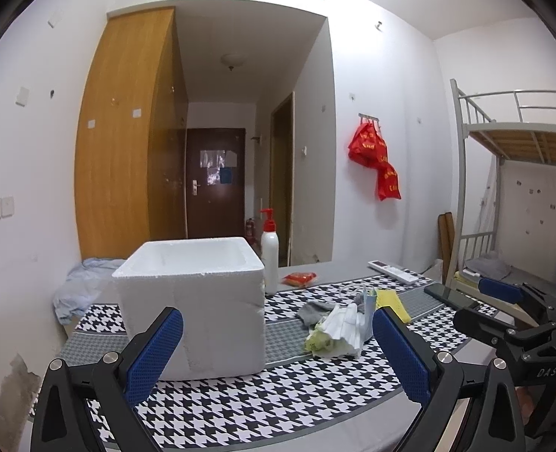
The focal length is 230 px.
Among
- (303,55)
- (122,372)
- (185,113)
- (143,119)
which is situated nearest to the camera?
(122,372)

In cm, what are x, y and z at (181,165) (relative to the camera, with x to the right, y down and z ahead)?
(-145.6, -92.4, 317.7)

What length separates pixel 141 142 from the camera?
1.24 metres

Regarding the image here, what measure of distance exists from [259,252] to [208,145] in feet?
6.78

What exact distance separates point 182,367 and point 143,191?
4.461 feet

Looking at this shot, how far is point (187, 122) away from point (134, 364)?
4.26 meters

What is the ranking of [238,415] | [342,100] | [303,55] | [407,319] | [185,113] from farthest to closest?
[185,113] > [303,55] > [342,100] > [407,319] > [238,415]

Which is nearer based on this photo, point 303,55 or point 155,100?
point 155,100

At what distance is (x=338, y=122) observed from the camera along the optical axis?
4.963 ft

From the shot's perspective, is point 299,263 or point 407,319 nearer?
point 407,319

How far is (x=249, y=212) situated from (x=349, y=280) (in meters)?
3.62

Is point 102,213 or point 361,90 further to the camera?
point 361,90

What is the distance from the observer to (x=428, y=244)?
201.4 cm

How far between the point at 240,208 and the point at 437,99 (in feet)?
11.51

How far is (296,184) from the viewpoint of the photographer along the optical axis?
2.27 m

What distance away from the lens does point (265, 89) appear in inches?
125.49

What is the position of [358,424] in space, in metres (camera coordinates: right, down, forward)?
(0.094, 0.226, 0.178)

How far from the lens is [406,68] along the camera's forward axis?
1.62 m

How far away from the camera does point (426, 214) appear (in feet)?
6.37

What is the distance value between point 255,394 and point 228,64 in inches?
120.85

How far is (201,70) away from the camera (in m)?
2.38

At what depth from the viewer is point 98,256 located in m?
1.25

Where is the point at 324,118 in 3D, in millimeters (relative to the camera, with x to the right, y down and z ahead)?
(366, -856, 1657)
